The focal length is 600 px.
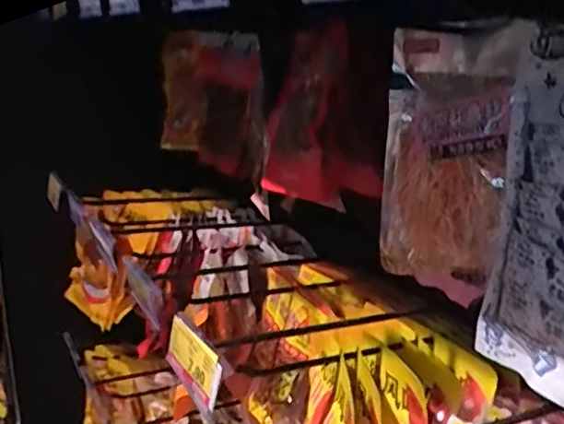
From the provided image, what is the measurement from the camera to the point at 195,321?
766mm

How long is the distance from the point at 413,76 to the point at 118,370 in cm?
75.4

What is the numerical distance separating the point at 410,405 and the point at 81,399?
779 mm

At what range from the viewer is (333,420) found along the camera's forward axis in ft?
1.737

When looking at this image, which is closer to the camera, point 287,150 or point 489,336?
point 489,336

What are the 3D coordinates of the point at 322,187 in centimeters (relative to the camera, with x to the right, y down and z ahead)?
(4.3, -2.6, 63.4)

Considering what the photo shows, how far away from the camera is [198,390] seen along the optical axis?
0.442m

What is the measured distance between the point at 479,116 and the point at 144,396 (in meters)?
0.751

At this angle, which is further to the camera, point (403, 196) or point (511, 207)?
point (403, 196)

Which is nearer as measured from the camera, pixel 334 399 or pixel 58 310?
pixel 334 399

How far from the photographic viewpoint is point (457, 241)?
52.2cm

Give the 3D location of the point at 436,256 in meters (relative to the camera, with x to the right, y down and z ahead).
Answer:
(0.143, 0.041, 0.553)

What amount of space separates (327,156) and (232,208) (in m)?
0.429

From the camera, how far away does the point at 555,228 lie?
0.390 metres

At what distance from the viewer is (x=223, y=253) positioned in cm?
81.2

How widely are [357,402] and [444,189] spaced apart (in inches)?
8.12

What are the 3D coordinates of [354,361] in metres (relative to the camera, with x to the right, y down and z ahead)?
(0.067, 0.138, 0.549)

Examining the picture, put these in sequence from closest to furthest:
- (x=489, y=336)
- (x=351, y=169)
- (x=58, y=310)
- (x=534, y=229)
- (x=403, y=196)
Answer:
(x=534, y=229), (x=489, y=336), (x=403, y=196), (x=351, y=169), (x=58, y=310)

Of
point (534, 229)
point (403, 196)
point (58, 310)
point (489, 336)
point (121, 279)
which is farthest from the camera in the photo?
point (58, 310)

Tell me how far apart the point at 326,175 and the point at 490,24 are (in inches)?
8.60

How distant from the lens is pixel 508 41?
1.571ft

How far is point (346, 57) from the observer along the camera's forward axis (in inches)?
22.87

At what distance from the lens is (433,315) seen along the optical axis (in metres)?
0.592
